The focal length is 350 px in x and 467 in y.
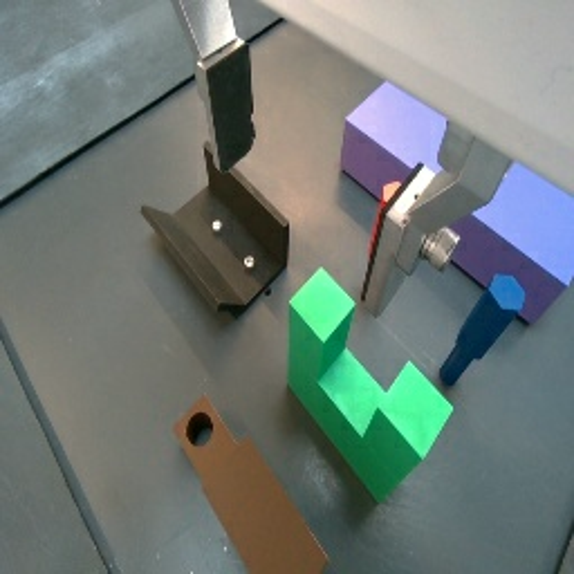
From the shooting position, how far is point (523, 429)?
28.6 cm

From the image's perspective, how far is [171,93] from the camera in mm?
483

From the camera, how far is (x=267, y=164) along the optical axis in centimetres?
42.0

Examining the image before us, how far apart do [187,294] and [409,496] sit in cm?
23.5

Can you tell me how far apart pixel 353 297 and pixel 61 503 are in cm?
27.0

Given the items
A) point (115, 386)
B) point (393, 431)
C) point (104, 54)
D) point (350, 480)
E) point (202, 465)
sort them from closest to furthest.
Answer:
point (393, 431) < point (202, 465) < point (350, 480) < point (115, 386) < point (104, 54)

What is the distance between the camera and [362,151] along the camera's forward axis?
37.5 cm

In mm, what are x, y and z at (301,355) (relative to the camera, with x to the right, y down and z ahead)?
(15, 36, 247)

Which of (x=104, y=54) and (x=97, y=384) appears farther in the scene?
(x=104, y=54)

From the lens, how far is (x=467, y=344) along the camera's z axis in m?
0.26

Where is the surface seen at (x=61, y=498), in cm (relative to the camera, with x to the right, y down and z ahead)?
(-16.0, 11.7, 25.4)

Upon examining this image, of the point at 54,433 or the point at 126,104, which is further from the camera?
the point at 126,104

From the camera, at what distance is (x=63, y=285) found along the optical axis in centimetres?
34.8

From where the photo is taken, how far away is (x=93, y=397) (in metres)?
0.30

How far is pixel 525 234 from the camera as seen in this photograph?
302mm

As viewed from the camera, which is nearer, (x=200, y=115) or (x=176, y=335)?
(x=176, y=335)

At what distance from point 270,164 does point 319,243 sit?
105 millimetres

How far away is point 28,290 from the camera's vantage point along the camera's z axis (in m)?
0.35

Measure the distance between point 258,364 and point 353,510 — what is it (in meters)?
0.12

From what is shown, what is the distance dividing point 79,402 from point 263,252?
0.636ft

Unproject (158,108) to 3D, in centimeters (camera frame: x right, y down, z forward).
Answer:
(-16.5, -18.0, 46.8)

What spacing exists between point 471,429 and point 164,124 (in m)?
0.43

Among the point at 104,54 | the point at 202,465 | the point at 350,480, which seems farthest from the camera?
the point at 104,54
